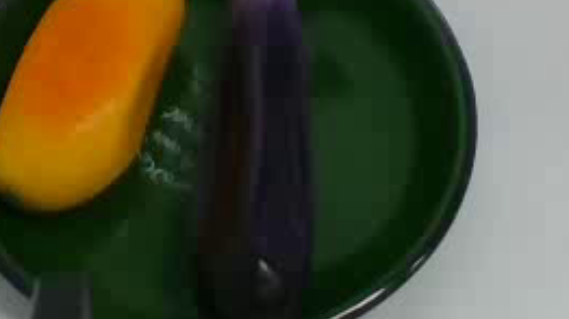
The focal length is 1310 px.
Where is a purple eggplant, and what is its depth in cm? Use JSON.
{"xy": [261, 129], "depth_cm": 52.5}
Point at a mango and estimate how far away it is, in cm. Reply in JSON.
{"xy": [92, 83], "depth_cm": 53.5}
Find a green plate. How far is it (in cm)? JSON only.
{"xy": [394, 96], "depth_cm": 57.5}
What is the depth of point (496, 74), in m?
0.585
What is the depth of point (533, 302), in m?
0.532
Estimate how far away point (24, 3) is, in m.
0.589
